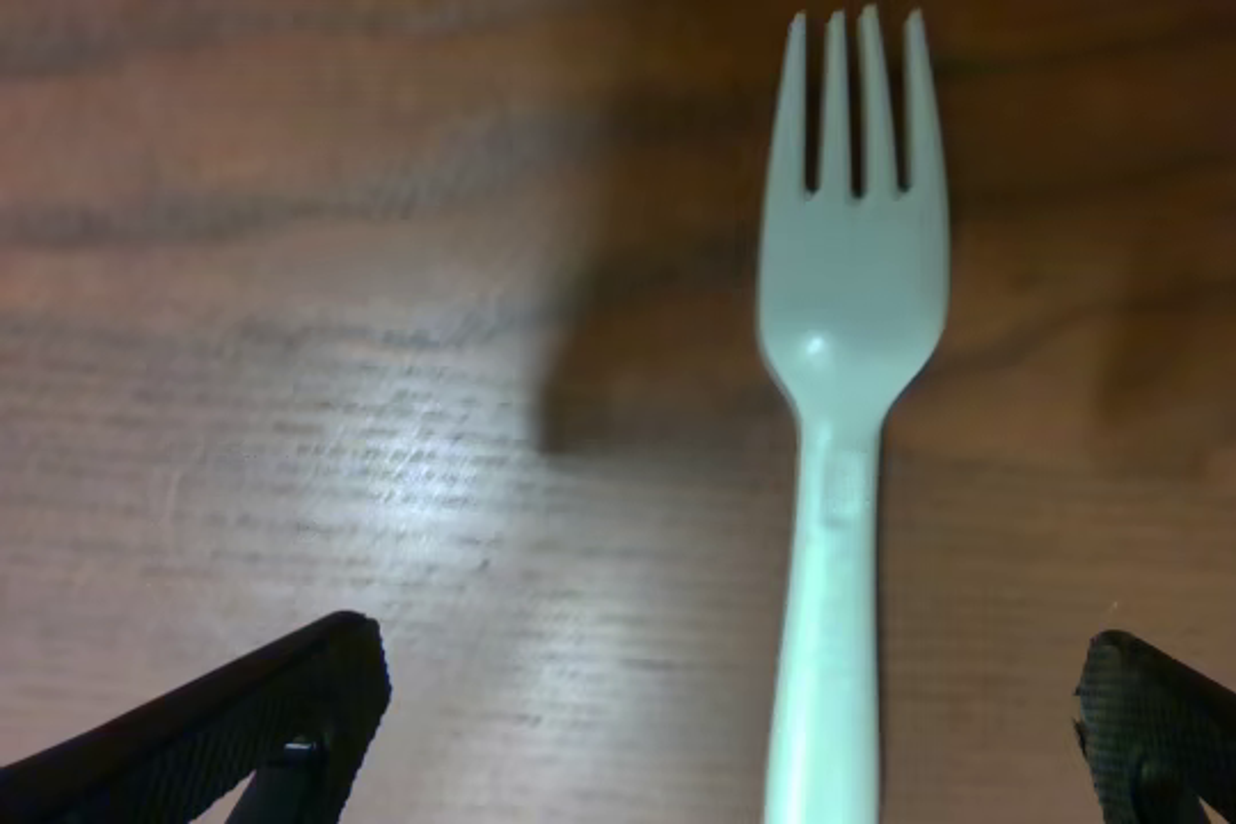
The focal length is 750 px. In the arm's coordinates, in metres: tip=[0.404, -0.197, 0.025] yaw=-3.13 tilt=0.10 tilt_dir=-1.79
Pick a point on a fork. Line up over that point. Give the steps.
Fork: at (857, 250)
Where the gripper would land: (721, 541)
Gap right in the image ≈ 0.019 m
Gap up in the image ≈ 0.051 m
Image right, in the arm's axes = (cos(yaw), sin(yaw)) = (cos(-3.13), sin(-3.13)) = (-1.000, -0.012)
Image up, in the arm's axes = (-sin(yaw), cos(yaw)) = (0.012, -1.000)
Move = gap right × image right + gap up × image up = 0.019 × (-1.000, -0.012) + 0.051 × (0.012, -1.000) = (-0.018, -0.051) m
Target = tip + move = (0.404, -0.197) + (-0.018, -0.051) = (0.386, -0.248) m
Distance to move = √((-0.018)² + (-0.051)²) = 0.054 m
Lined up before moving (within 0.02 m)? 0.054 ≥ 0.02, so no
